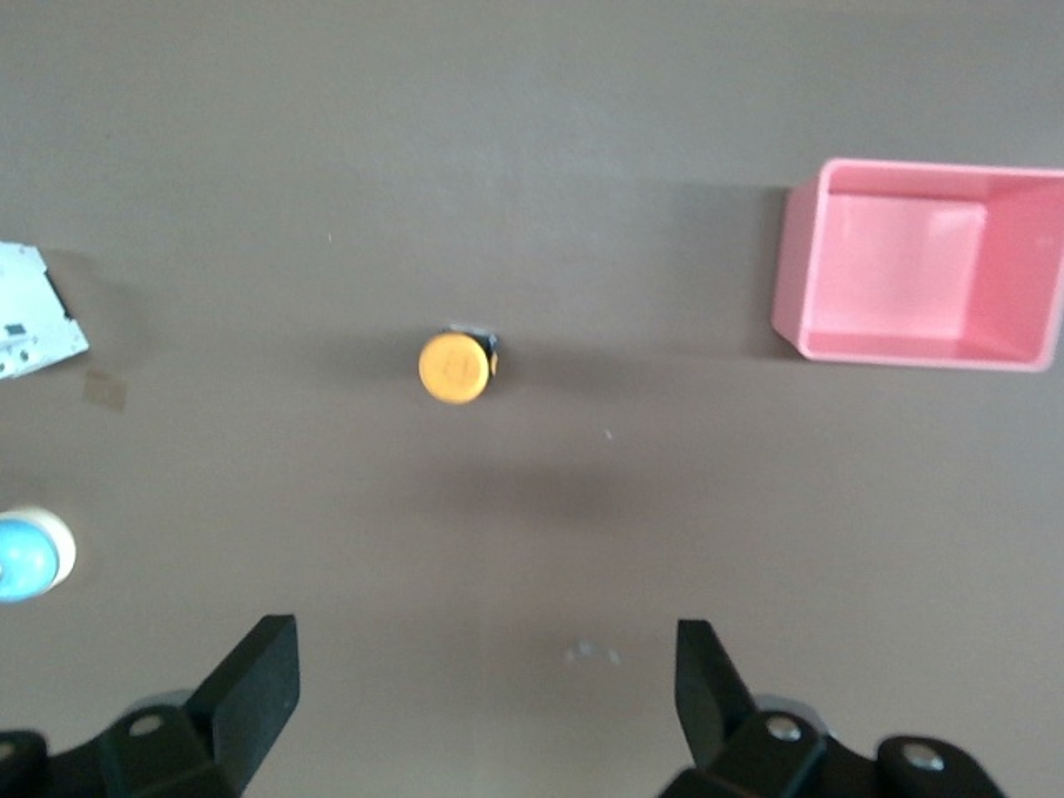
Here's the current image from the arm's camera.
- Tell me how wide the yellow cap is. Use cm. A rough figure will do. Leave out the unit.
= 4
